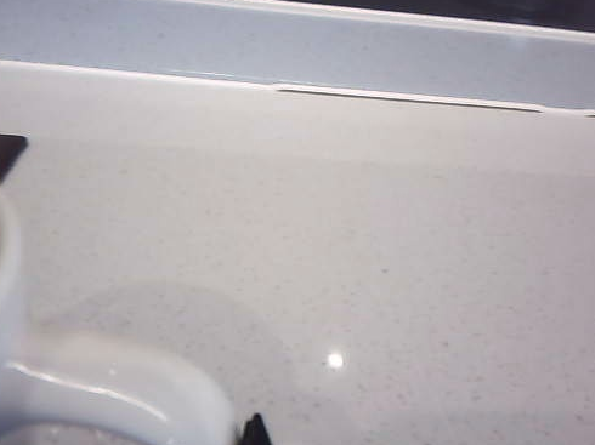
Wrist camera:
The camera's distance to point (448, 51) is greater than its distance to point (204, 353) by 8.0in.
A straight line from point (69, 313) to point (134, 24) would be 9.2in long.
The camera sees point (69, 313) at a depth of 7.6in.
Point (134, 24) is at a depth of 14.2in.
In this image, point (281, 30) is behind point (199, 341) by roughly 7.1in.
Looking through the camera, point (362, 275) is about 9.1in away.
